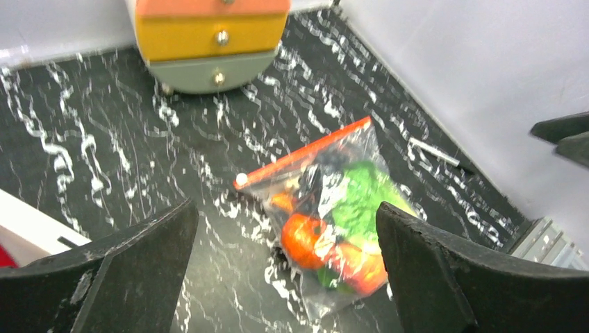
The lateral move that lines the hand up with the bag seen at [321, 189] is 4.7 cm right.
In the gripper's forward direction, the gap from the tips to the bag seen at [321, 189] measures 17.3 cm.
